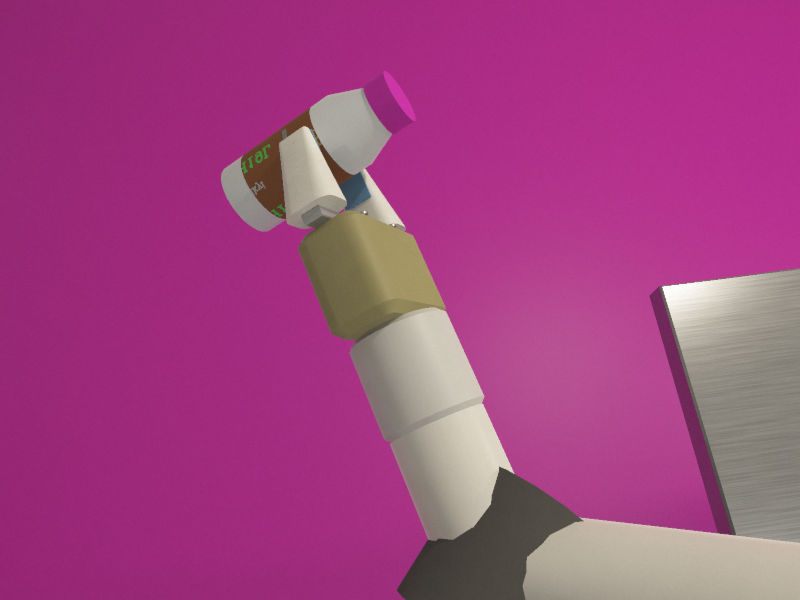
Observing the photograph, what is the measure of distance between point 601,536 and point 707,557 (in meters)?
0.040

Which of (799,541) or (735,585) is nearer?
(735,585)

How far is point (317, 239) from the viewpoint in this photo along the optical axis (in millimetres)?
310

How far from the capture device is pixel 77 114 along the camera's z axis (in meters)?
1.536

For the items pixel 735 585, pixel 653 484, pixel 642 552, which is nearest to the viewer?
pixel 735 585

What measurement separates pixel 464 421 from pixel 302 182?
0.137 meters

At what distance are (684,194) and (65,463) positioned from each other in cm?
141.6

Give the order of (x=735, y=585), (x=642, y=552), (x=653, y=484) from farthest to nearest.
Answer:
1. (x=653, y=484)
2. (x=642, y=552)
3. (x=735, y=585)

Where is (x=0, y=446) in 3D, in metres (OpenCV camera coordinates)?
(-0.780, 0.286, 1.265)

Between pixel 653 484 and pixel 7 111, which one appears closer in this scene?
pixel 653 484

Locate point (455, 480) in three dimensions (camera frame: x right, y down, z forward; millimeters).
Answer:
(25, 80, 288)

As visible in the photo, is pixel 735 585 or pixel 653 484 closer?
pixel 735 585

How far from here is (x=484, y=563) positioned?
27.3 centimetres

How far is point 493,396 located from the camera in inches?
51.07

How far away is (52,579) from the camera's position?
1.181 metres

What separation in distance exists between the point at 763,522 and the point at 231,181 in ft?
1.647

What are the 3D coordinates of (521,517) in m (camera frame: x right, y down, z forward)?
(0.052, 0.093, 0.278)

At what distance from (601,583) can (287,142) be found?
9.80 inches

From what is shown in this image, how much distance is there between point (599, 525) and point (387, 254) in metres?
0.154

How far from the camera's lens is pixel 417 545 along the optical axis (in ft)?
3.937

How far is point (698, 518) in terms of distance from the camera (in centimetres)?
121.6

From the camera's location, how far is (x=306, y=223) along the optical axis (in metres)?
0.309

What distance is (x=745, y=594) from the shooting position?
0.766ft
